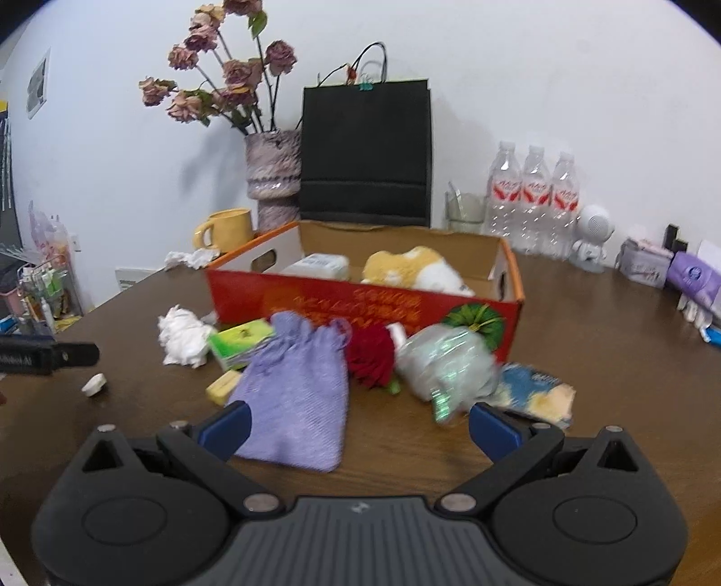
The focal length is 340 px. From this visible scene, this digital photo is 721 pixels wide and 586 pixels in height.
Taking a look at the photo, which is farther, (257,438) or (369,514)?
(257,438)

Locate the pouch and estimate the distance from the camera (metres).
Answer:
(293, 397), 0.236 metres

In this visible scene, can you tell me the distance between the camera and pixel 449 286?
1.189 ft

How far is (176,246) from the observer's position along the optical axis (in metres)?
0.96

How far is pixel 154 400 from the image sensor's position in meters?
0.26

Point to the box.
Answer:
(361, 298)

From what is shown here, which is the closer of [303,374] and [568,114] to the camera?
[303,374]

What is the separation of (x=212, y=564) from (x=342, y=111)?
664 millimetres

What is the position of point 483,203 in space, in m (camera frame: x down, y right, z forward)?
(-0.246, 0.246, 0.617)

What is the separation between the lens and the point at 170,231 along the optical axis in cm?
93.5

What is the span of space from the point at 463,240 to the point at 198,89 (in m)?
0.62

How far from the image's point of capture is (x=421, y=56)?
0.52 metres

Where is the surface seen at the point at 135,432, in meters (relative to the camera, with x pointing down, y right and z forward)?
(0.090, -0.189, 0.222)

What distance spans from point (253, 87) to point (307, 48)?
0.731ft

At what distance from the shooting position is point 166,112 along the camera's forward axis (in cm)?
73.7

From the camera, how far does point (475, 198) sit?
24.94 inches

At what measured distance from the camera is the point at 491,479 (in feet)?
0.21

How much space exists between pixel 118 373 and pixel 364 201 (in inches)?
19.76
